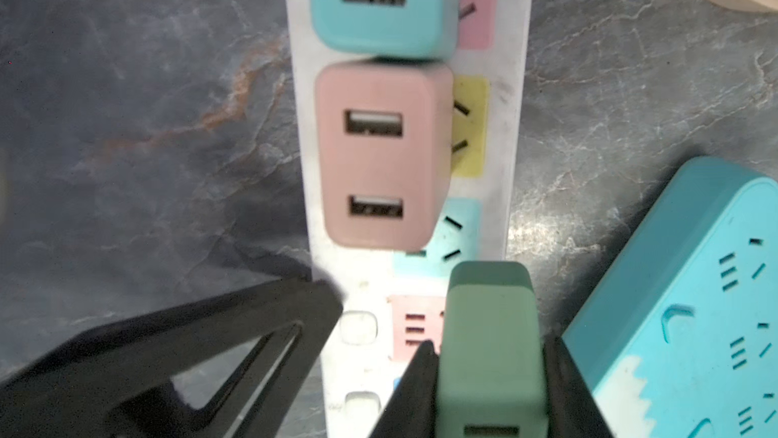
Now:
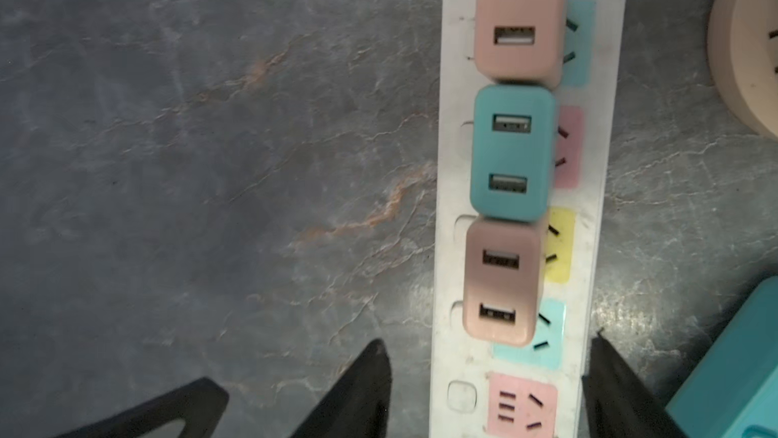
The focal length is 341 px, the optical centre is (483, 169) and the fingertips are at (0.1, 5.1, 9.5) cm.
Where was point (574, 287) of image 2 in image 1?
[490, 180]
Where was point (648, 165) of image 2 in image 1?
[575, 33]
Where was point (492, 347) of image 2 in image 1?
[390, 264]
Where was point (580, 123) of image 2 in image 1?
out of view
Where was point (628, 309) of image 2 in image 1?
[549, 207]
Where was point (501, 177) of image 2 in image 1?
out of view
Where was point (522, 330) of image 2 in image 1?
[414, 225]
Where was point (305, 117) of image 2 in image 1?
out of view
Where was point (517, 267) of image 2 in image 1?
[401, 135]
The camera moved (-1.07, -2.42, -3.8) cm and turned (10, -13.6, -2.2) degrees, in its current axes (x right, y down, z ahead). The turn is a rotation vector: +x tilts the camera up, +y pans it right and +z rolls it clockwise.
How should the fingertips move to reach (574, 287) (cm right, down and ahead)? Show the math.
Same point in image 1: (490, 180)
Lens distortion: small, but non-square pixels can throw off triangulation
Depth by eye ≈ 15.8 cm
Right of the camera ≈ 4.2 cm
Down from the camera ≈ 5.1 cm
From the fingertips = (right, down, depth) - fingertips = (4.2, 5.1, 15.8) - (0.1, 5.1, 9.5) = (4.1, 0.0, 6.3) cm
Between the fingers? no
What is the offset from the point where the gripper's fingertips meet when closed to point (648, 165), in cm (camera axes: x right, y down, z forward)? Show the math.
Same point in image 1: (575, 33)
Lens distortion: small, but non-square pixels can throw off triangulation
Depth by eye ≈ 17.3 cm
Right of the camera = (x - centre x) · depth / focal length = (648 - 483) · 17.3 / 341 = 8.4 cm
Down from the camera = (y - centre y) · depth / focal length = (165 - 169) · 17.3 / 341 = -0.2 cm
From the fingertips = (right, down, depth) - fingertips = (8.4, -0.2, 17.3) - (0.1, 5.1, 9.5) = (8.3, -5.3, 7.8) cm
Between the fingers? no
